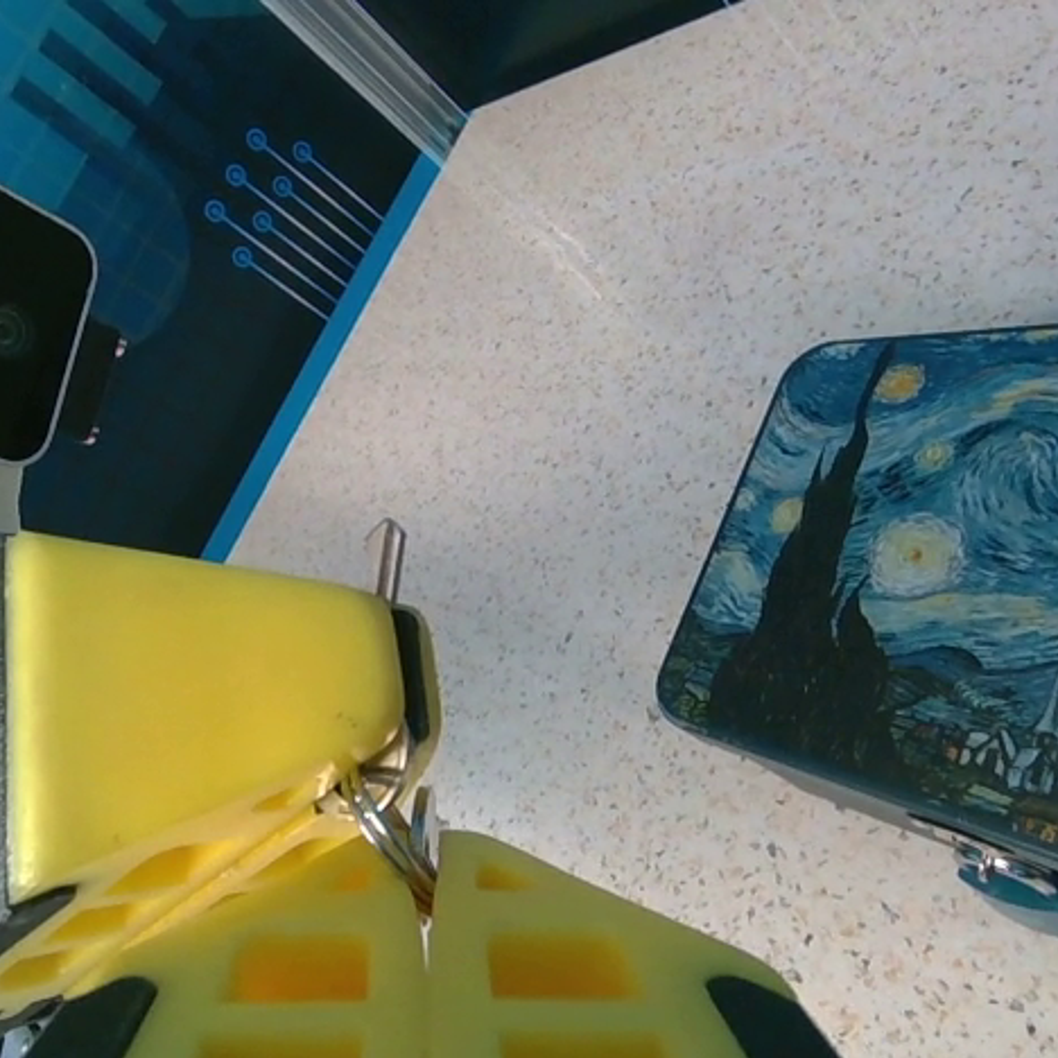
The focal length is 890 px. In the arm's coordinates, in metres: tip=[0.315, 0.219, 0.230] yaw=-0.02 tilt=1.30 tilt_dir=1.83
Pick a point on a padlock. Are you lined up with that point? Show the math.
Padlock: at (1025, 889)
Where the gripper would land if it went straight down: (427, 880)
Offset right in the image ≈ 0.018 m
Offset up in the image ≈ 0.043 m
Image right, in the arm's axes = (cos(yaw), sin(yaw)) = (cos(-0.02), sin(-0.02)) = (1.000, -0.020)
Image up, in the arm's axes = (-sin(yaw), cos(yaw)) = (0.020, 1.000)
Move = offset right · image right + offset up · image up = 0.018 · (1.000, -0.020) + 0.043 · (0.020, 1.000) = (0.019, 0.043) m
Target = tip + move = (0.315, 0.219) + (0.019, 0.043) = (0.334, 0.262) m
Length of the move = √(0.019² + 0.043²) = 0.047 m
Lined up (within 0.02 m)? 0.047 ≥ 0.02, so no
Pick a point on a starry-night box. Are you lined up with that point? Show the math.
Starry-night box: at (923, 575)
Where the gripper would land if it went straight down: (427, 880)
Offset right in the image ≈ 0.035 m
Offset up in the image ≈ 0.104 m
Image right, in the arm's axes = (cos(yaw), sin(yaw)) = (cos(-0.02), sin(-0.02)) = (1.000, -0.020)
Image up, in the arm's axes = (-sin(yaw), cos(yaw)) = (0.020, 1.000)
Move = offset right · image right + offset up · image up = 0.035 · (1.000, -0.020) + 0.104 · (0.020, 1.000) = (0.037, 0.103) m
Target = tip + move = (0.315, 0.219) + (0.037, 0.103) = (0.352, 0.322) m
Length of the move = √(0.037² + 0.103²) = 0.109 m
Lined up (within 0.02 m)? 0.109 ≥ 0.02, so no
